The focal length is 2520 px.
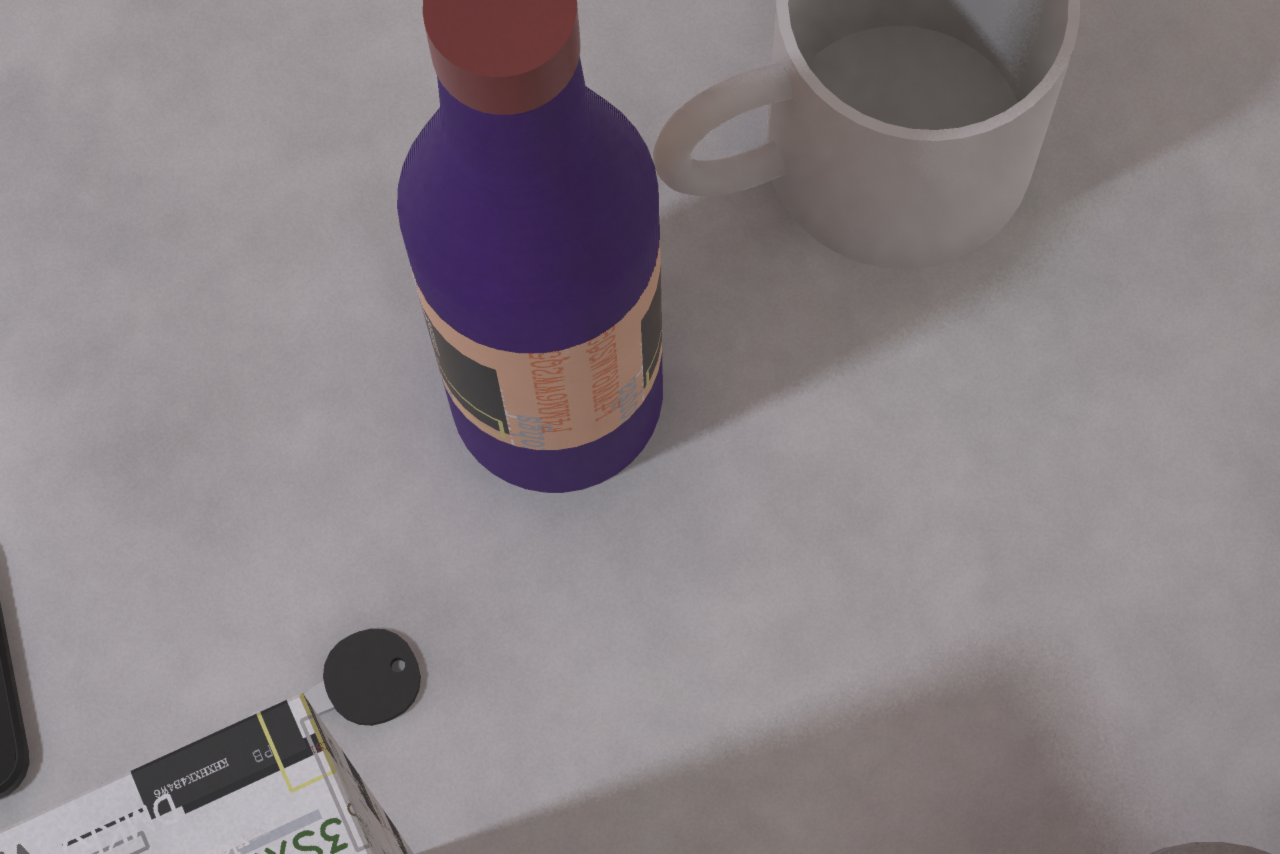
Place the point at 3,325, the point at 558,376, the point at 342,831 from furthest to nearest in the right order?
the point at 3,325, the point at 558,376, the point at 342,831

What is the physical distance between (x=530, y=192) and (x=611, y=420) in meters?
0.129

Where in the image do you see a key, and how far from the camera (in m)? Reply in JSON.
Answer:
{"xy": [367, 678], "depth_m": 0.679}

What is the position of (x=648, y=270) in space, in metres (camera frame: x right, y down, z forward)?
(0.002, -0.036, 0.586)

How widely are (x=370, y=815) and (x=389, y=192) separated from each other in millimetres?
254

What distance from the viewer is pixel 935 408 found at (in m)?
0.703

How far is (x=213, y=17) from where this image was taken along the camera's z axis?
29.30 inches

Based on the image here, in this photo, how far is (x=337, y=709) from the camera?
0.676m

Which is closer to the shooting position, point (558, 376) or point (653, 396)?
point (558, 376)

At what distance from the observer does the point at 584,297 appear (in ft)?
1.852

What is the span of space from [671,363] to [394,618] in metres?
0.106

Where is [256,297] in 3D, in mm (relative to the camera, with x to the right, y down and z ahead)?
(-109, -37, 717)

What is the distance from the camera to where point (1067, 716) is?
67.6cm

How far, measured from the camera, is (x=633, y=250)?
56.7cm

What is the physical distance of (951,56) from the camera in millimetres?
732

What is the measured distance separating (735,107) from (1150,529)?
6.51 inches

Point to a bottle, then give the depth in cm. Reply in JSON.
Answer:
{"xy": [534, 248], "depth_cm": 54.7}

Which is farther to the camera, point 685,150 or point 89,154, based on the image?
point 89,154

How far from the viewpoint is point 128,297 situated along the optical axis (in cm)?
71.7
